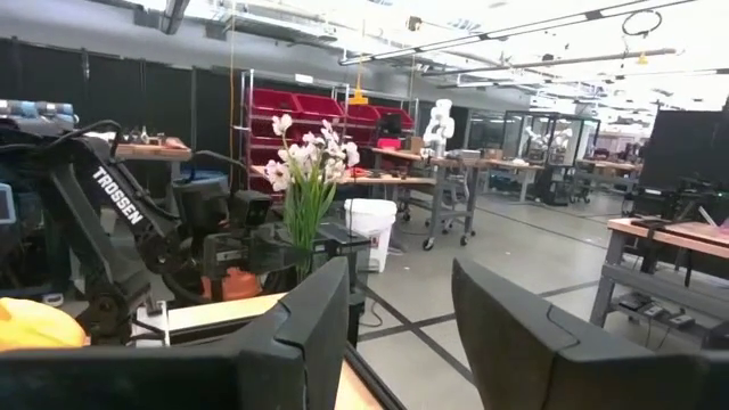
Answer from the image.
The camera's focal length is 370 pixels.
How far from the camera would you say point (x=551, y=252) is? Maybe 4.245 m.
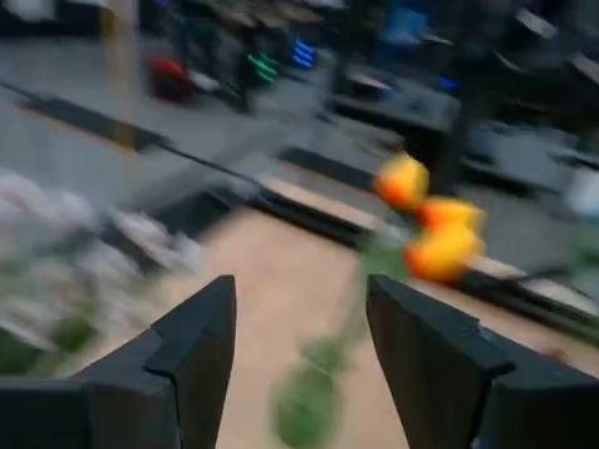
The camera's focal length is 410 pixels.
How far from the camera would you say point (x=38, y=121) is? Maybe 3.056 m.
